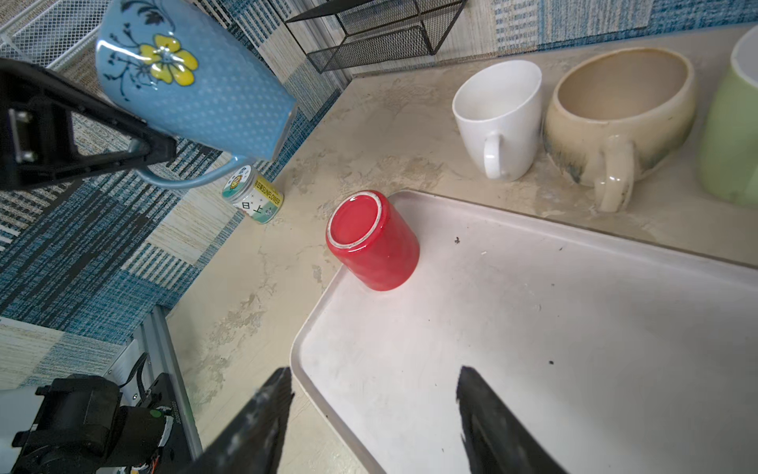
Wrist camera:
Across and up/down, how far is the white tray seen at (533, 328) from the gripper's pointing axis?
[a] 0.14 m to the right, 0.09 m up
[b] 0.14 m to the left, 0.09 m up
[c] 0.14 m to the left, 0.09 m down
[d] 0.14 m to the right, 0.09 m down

d

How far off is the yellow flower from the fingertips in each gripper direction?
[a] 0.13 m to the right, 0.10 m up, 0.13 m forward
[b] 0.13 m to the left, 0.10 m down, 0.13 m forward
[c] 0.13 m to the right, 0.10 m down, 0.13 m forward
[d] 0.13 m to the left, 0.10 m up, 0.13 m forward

d

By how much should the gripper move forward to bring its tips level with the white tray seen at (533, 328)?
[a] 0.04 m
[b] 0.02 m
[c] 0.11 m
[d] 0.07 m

c

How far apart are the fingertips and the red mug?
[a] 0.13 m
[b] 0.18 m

b

